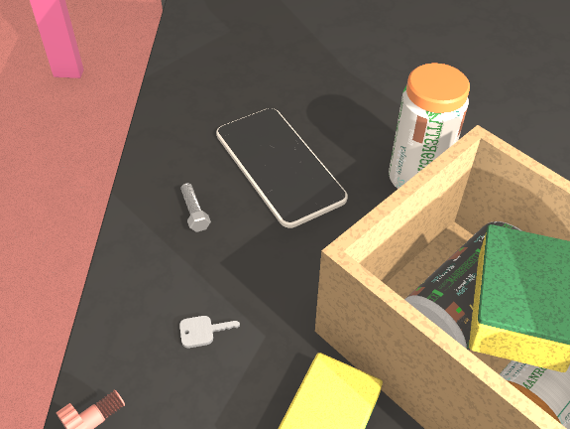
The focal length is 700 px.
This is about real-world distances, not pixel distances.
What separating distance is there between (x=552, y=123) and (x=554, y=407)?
39.3 cm

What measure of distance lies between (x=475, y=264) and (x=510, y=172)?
0.290ft

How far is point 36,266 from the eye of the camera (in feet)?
5.79

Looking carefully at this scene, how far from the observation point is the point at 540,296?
1.652 ft

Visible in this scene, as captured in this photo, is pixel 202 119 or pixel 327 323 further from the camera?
pixel 202 119

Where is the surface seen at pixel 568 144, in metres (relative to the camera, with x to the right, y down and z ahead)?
(0.316, -0.078, 0.770)

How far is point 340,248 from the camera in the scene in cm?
52.7

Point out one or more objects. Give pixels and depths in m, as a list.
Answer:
- jar [427, 118]: 0.630 m
- sponge [526, 299]: 0.501 m
- bolt [195, 212]: 0.685 m

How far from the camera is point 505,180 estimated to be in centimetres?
61.0

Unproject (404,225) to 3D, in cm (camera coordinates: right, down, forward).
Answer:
(10.3, 1.0, 59.3)

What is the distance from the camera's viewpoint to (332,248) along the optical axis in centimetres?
52.7

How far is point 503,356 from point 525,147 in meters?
0.34

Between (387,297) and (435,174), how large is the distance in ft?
0.43

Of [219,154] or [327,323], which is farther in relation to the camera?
[219,154]

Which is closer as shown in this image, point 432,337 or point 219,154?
point 432,337

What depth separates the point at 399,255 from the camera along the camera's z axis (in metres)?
0.63

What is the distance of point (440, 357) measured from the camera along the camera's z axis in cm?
48.1

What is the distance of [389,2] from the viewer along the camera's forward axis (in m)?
0.94
